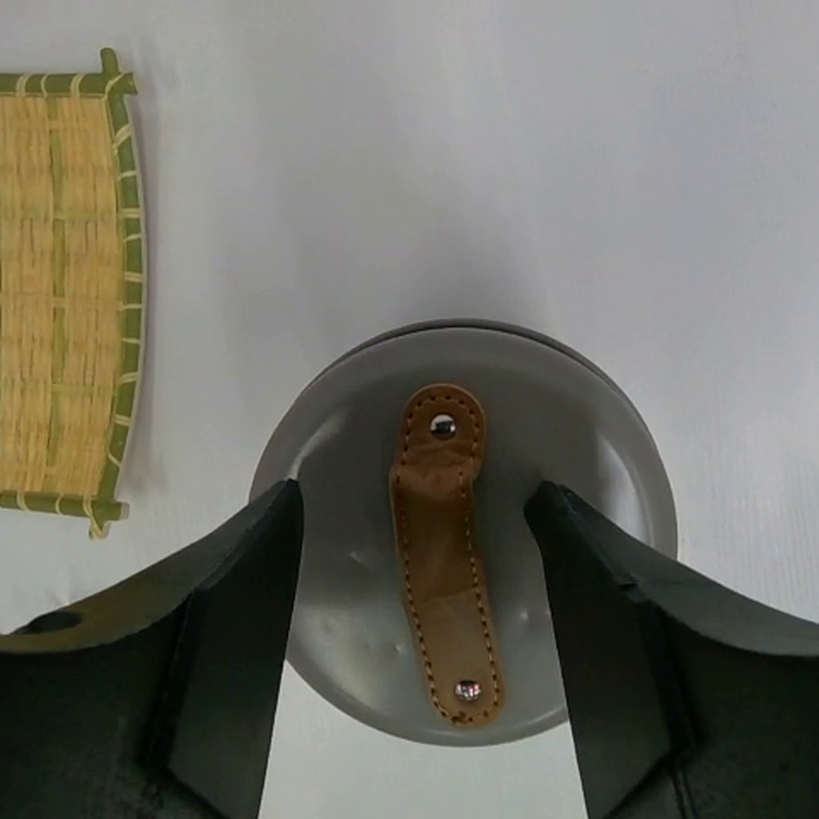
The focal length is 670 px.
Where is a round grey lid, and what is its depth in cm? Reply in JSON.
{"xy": [565, 427], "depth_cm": 15.2}
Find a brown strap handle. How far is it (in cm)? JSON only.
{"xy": [441, 444], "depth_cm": 14.8}
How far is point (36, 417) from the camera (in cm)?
33.2
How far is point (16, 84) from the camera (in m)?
0.314
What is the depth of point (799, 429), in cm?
30.9
